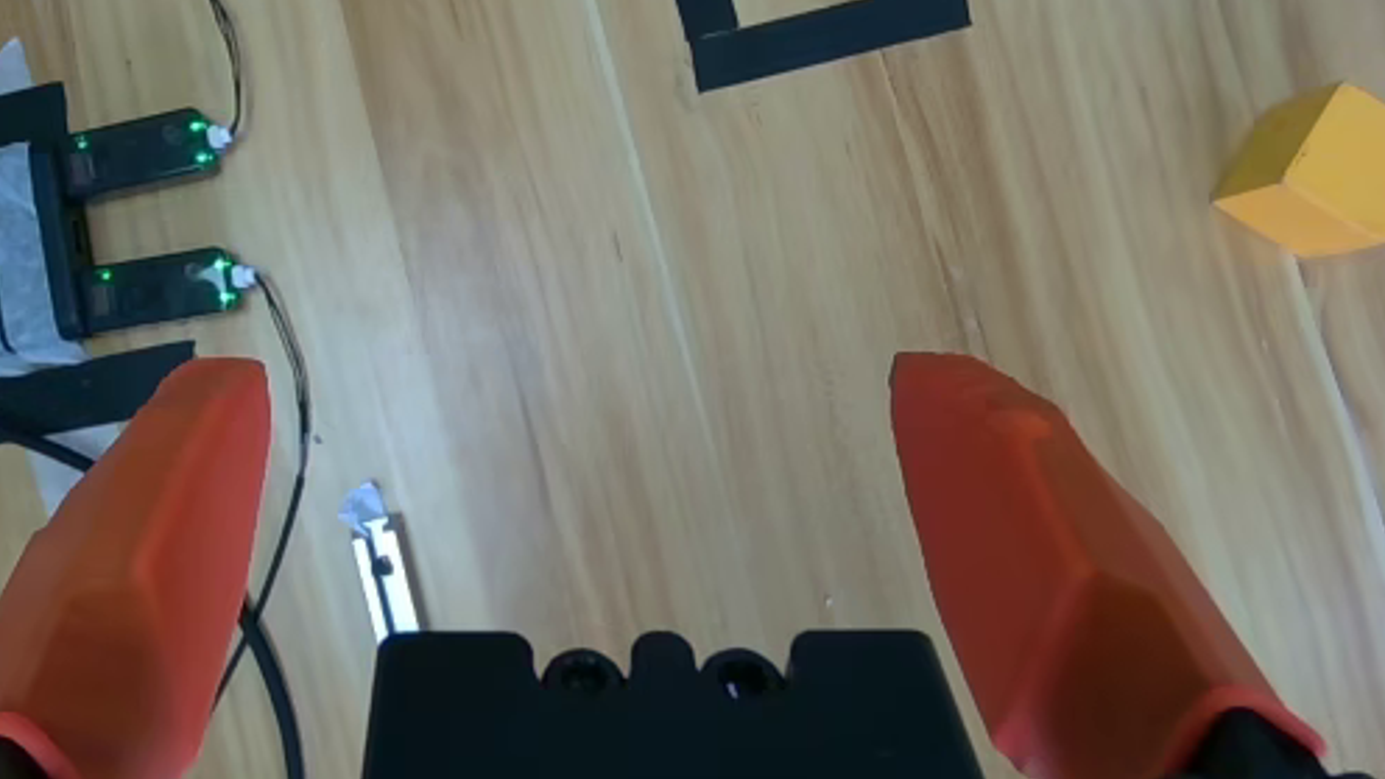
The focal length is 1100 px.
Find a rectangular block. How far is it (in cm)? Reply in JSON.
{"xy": [1324, 174], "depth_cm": 34.6}
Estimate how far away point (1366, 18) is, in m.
0.388
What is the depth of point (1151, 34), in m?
0.392
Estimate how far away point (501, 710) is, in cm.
7.6
